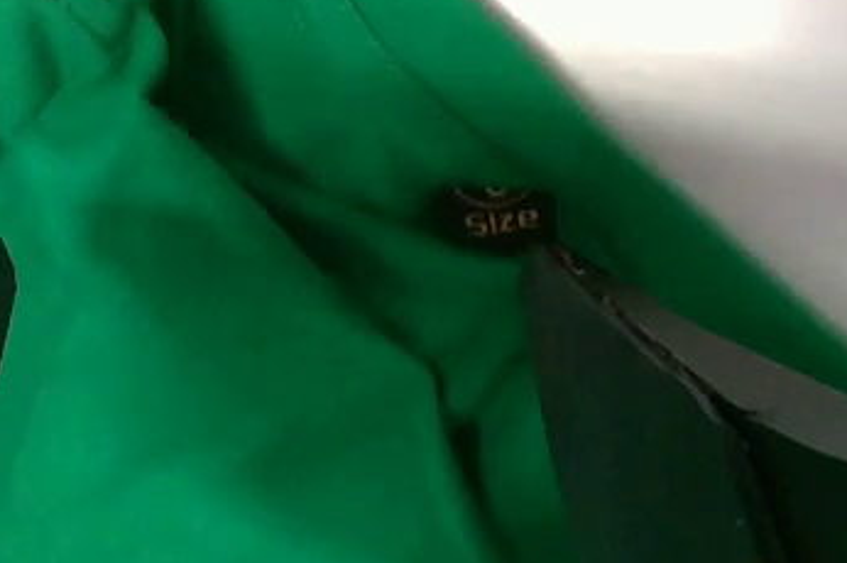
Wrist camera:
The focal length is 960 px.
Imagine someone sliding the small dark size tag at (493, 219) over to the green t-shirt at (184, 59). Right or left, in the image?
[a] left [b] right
a
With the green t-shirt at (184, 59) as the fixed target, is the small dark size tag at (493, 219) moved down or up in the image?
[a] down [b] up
b
